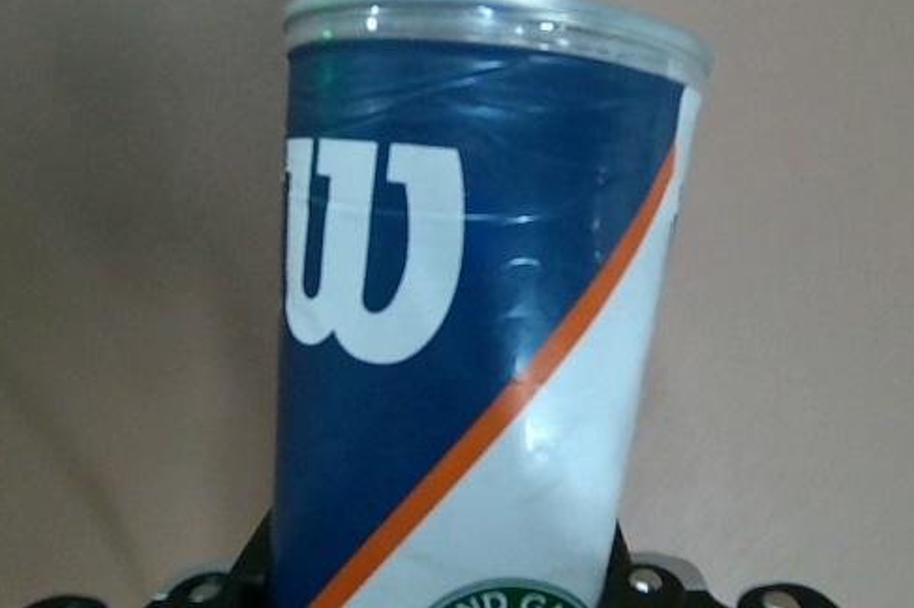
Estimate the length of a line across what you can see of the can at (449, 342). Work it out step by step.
True size ~ 5.0 cm
Edges: (282, 337), (646, 348)
Apparent size = sqrt((646 - 282)**2 + (348 - 337)**2) = 364 px
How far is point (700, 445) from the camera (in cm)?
23.7
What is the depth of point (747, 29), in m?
0.24
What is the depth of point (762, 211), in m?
0.24
